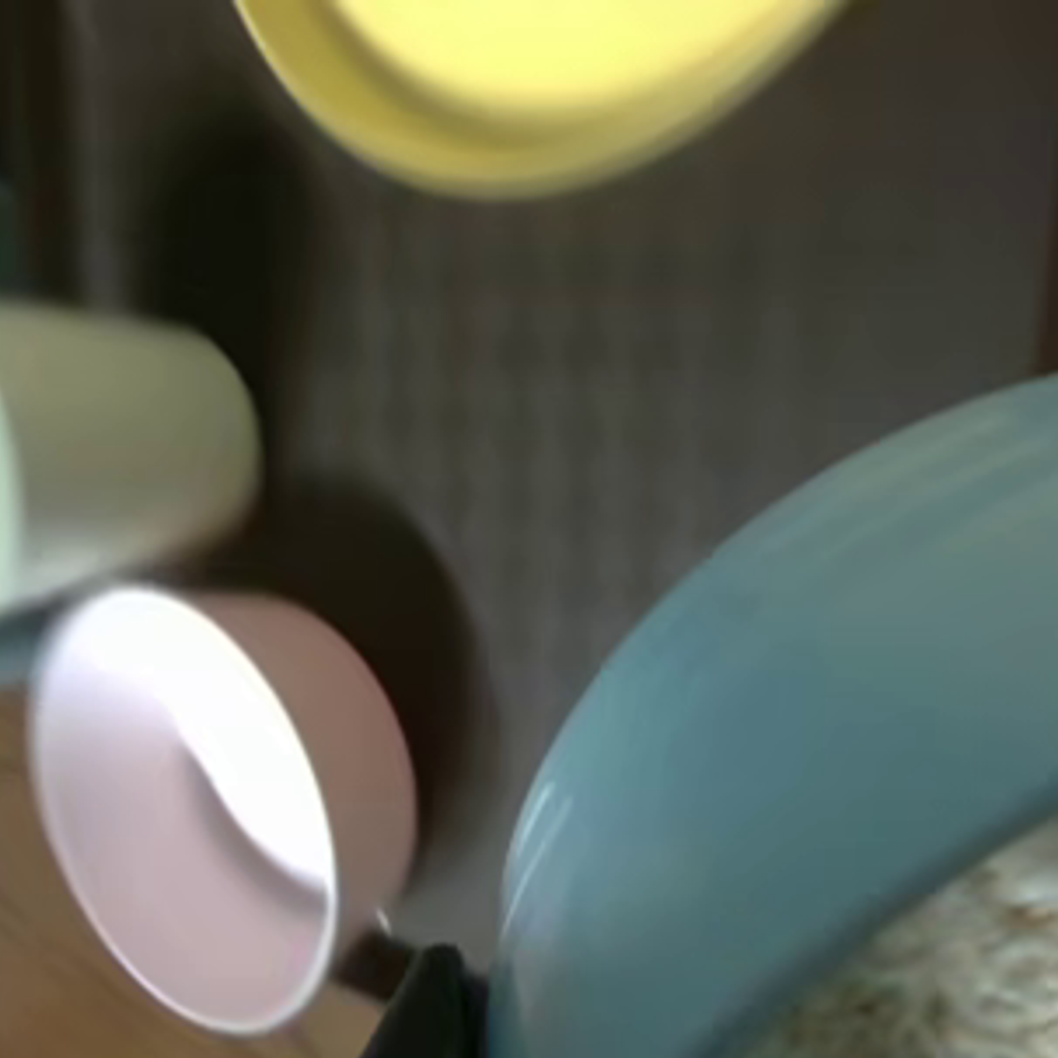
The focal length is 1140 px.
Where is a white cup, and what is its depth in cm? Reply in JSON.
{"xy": [43, 431], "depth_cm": 25.9}
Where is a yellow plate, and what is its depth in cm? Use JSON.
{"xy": [501, 99], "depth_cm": 24.9}
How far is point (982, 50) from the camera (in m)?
0.192
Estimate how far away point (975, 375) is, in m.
0.203
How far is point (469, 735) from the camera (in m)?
0.293
